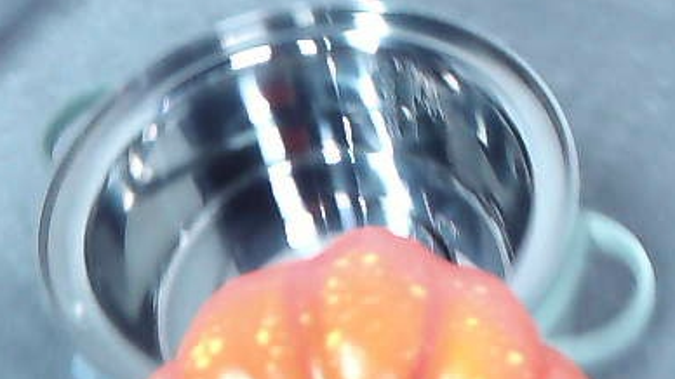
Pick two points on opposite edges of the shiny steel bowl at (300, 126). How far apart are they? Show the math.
True size ≈ 24.3 cm
Edge pixels: (40, 234), (563, 118)
Size in the image = √((563 − 40)² + (234 − 118)²) = 536 px
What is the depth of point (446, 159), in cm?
43.0
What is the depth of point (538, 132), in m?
0.356
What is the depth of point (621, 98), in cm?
54.5
